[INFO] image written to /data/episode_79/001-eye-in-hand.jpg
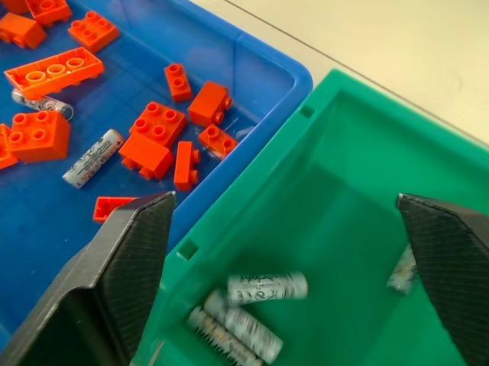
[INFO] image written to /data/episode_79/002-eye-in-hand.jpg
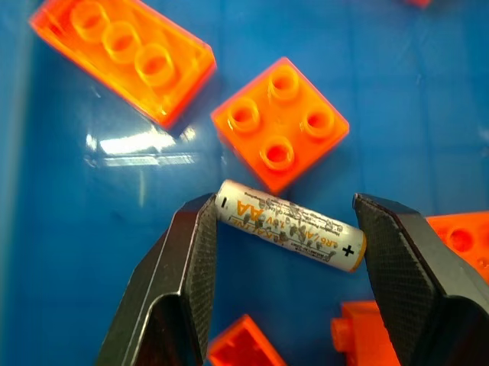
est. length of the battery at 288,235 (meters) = 0.050
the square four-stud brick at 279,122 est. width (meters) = 0.033
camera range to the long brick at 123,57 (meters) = 0.098
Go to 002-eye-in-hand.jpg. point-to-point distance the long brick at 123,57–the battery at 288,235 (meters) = 0.079
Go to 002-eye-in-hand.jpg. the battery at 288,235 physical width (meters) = 0.014
